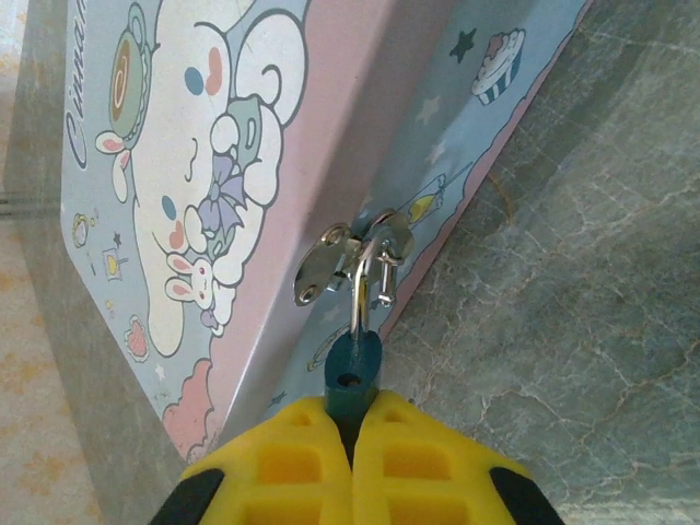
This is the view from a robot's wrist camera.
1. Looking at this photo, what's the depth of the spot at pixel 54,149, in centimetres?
42.4
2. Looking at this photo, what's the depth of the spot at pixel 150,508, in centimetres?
39.5
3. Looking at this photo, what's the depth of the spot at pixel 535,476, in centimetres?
13.6
